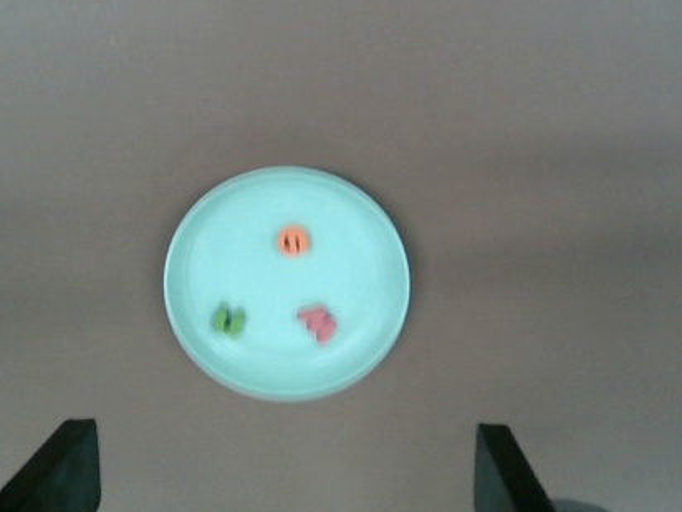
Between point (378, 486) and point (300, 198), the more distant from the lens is point (378, 486).
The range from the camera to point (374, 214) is 506 millimeters.
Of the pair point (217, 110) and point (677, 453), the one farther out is point (677, 453).
